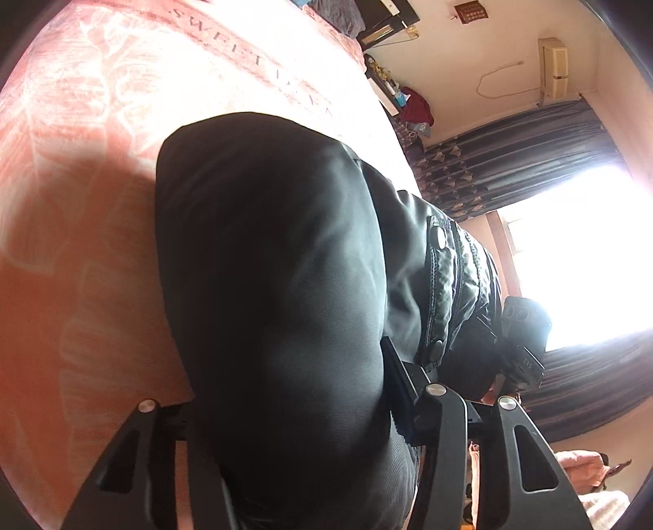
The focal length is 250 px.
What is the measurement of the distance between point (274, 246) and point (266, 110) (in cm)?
25.1

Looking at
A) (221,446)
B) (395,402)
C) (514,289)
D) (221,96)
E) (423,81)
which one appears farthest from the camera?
(514,289)

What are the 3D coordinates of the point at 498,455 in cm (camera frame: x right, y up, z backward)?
(5.2, -5.4, -4.6)

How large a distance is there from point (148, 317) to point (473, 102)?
2.899 meters

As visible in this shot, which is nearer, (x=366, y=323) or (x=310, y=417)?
(x=310, y=417)

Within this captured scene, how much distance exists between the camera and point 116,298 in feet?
0.318

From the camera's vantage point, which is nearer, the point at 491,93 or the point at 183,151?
the point at 183,151

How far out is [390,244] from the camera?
134mm

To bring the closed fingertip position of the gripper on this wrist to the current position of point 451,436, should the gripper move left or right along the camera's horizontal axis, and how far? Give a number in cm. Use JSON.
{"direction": "right", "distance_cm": 3.5}

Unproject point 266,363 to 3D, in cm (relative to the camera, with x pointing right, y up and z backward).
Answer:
(-1.6, -2.4, -6.5)

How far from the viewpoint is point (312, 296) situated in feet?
0.247

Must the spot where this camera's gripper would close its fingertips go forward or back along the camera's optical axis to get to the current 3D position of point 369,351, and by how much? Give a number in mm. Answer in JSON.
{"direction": "back", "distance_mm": 48}

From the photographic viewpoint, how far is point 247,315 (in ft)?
0.227

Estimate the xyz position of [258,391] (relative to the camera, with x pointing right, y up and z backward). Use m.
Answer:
(-0.019, -0.032, -0.063)

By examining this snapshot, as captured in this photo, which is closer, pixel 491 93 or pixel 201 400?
pixel 201 400

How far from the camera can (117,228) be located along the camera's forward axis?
0.103 meters

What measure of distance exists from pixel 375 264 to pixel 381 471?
0.078 metres

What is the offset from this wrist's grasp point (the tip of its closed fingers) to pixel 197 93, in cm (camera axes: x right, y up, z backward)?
(-11.8, 20.4, -3.3)

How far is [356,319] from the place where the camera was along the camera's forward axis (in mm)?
82

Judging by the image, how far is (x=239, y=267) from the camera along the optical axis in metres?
0.073

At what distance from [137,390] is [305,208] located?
12.4cm

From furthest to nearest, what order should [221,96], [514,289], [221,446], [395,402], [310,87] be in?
1. [514,289]
2. [310,87]
3. [221,96]
4. [395,402]
5. [221,446]

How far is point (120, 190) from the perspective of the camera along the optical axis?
0.106 m

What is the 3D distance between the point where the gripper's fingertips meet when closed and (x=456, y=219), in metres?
2.524

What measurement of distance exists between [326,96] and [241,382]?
1.692ft

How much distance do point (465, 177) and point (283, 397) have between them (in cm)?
274.1

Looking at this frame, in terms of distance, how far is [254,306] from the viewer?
0.230 ft
